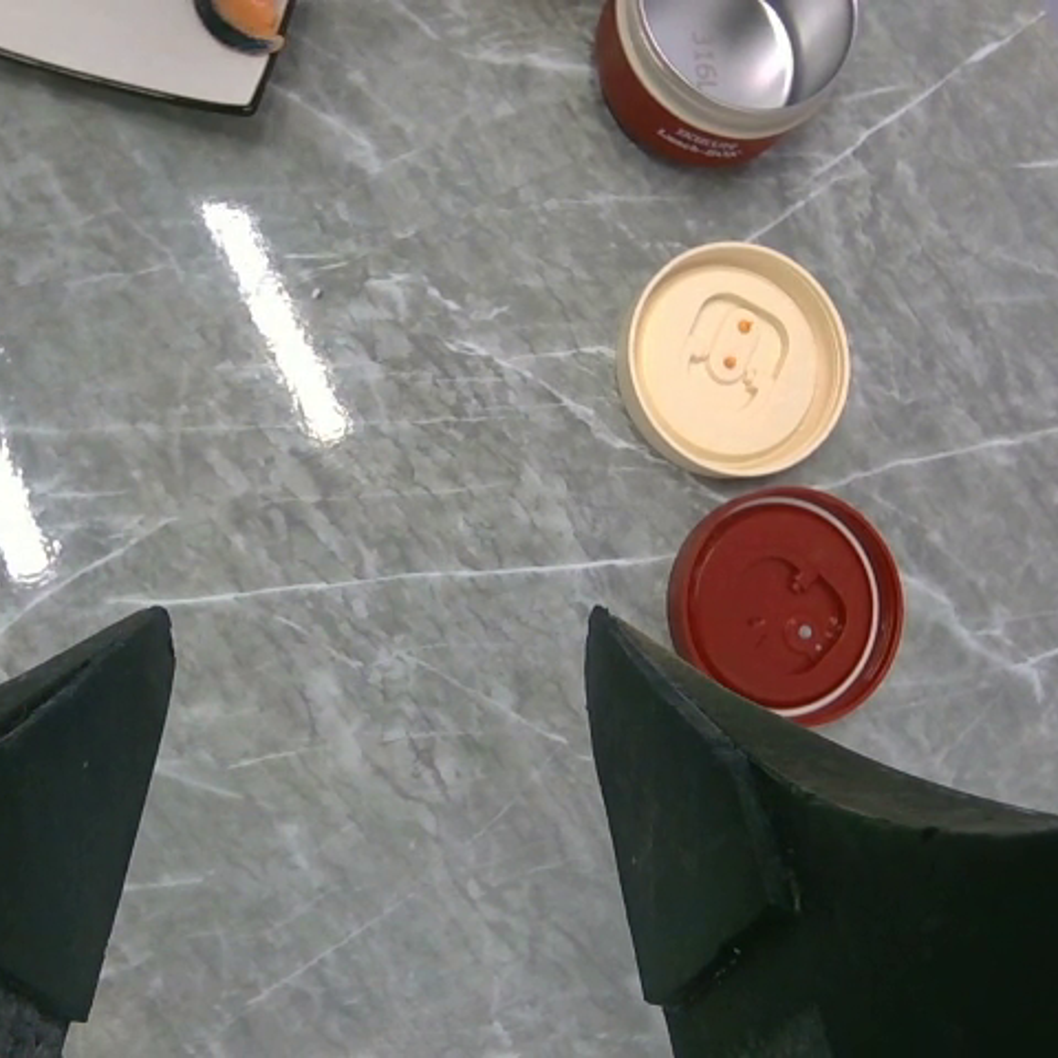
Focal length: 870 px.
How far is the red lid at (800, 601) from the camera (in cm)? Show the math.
True span ≈ 12.1 cm
Endpoints: (681, 548), (896, 645)
Span in pixels = sqrt((896 - 681)^2 + (645 - 548)^2) = 236 px
Depth = focal length * true span / span in pixels = 870 * 12.1 / 236 = 44.6 cm
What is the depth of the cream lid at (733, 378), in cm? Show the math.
True span ≈ 11.6 cm
Endpoints: (733, 243), (733, 474)
Span in pixels = 474 - 243 = 231 px
Depth = focal length * true span / span in pixels = 870 * 11.6 / 231 = 43.7 cm
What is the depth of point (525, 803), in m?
0.413
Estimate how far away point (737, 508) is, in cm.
42.6
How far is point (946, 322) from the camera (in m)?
0.464
